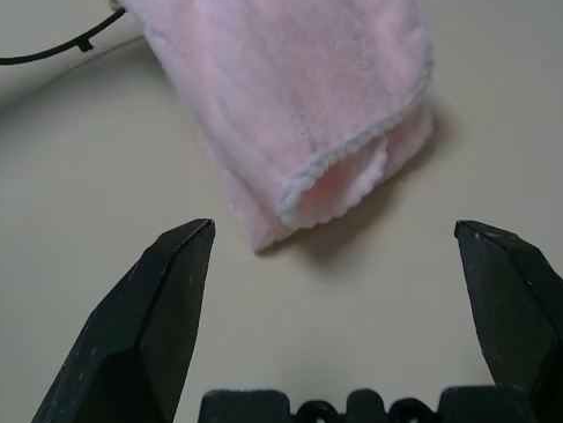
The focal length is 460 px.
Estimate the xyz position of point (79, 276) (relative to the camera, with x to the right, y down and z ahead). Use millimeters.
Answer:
(-99, 32, 223)

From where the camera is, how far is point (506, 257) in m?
0.095

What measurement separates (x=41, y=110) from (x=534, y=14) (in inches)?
16.26

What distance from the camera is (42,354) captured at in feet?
0.641

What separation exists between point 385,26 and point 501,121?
0.112 metres

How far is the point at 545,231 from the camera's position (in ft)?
0.736

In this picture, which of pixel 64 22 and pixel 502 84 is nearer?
pixel 502 84

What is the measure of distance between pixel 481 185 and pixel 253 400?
22.2 cm

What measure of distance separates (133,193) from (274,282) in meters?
0.104

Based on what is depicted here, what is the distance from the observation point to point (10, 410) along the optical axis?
18.0 centimetres

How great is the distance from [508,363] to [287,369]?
108 mm

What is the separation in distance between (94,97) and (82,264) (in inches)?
6.26

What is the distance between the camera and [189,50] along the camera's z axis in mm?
208

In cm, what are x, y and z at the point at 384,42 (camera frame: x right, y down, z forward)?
(5.2, -8.6, 22.7)

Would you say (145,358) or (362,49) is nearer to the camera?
(145,358)

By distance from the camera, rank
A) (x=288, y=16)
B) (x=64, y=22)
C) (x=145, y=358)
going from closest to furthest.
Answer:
(x=145, y=358) < (x=288, y=16) < (x=64, y=22)

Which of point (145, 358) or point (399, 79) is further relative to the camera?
point (399, 79)

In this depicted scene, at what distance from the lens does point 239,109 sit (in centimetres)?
20.2

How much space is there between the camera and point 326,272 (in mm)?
213

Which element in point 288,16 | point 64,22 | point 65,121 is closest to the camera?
point 288,16

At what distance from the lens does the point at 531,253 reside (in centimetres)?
9.5

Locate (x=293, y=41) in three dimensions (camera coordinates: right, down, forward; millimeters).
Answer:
(5, -81, 213)

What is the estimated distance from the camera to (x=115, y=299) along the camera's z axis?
89 millimetres
